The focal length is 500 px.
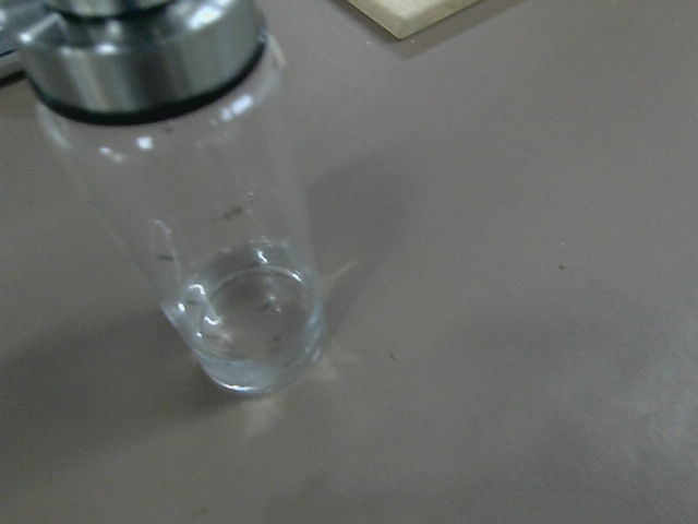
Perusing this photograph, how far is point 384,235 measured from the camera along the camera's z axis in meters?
0.26

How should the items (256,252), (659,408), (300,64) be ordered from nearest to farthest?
1. (256,252)
2. (659,408)
3. (300,64)

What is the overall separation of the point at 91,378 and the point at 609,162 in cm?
28.9

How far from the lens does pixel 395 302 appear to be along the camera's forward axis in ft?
0.80

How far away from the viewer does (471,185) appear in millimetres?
279

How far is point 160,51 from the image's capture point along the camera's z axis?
3.77 inches

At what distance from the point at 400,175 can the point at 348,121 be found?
54 mm

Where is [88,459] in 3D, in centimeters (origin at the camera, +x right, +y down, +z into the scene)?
(-11.0, 8.3, 21.1)

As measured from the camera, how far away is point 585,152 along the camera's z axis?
0.942 feet

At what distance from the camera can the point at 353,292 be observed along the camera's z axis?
0.809 ft

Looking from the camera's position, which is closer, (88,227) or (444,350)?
(444,350)

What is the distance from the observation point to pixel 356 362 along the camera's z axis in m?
0.23

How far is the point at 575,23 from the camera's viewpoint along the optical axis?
1.152 ft

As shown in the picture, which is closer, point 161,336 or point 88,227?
point 161,336

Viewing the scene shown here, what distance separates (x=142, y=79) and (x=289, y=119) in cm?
22.3

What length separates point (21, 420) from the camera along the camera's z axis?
0.724ft

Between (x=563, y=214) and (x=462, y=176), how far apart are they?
0.186ft

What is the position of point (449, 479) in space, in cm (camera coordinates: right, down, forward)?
(3.9, 8.7, 19.9)

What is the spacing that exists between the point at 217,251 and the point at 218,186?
0.03 meters

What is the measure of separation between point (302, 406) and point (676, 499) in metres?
0.15

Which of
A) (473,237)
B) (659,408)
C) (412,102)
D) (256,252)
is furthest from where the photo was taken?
(412,102)

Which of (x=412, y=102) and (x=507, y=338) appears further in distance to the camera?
(x=412, y=102)

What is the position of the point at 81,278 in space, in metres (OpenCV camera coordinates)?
(-0.138, 0.010, 0.259)
